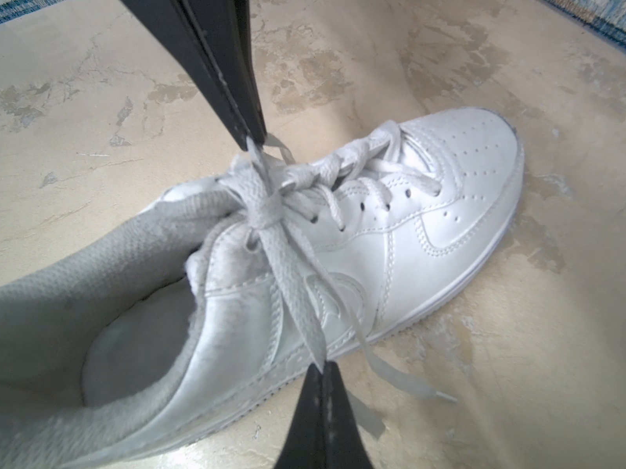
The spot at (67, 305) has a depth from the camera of 11 cm.
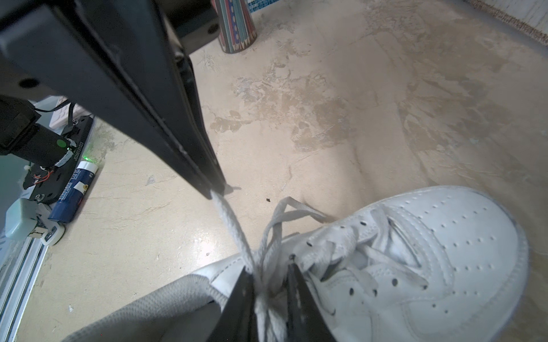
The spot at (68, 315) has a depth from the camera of 23 cm.
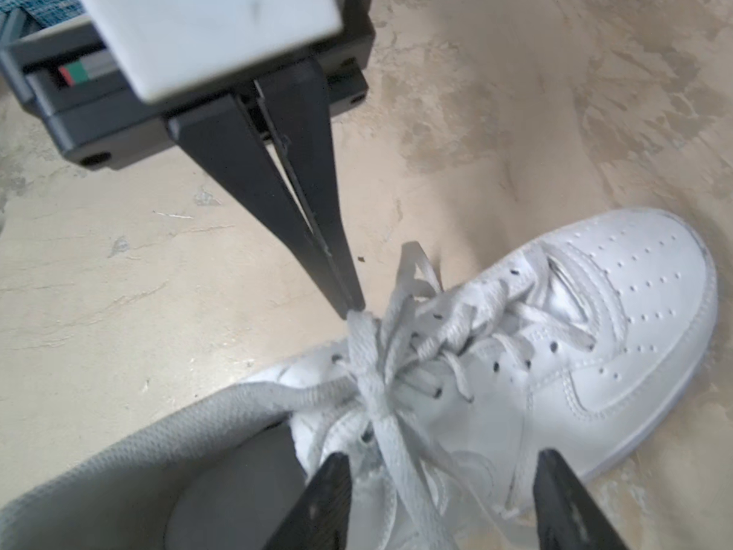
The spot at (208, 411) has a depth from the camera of 16 cm.
